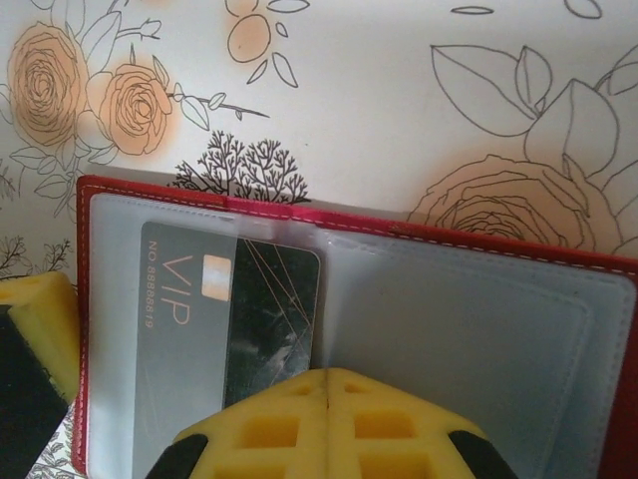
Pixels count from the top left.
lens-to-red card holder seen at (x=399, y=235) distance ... 8.7 centimetres
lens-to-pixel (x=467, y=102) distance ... 8.0 centimetres
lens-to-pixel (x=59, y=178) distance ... 13.1 centimetres
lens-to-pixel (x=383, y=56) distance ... 8.5 centimetres
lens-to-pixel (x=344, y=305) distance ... 9.3 centimetres
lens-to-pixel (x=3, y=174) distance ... 14.3 centimetres
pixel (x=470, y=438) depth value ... 6.1 centimetres
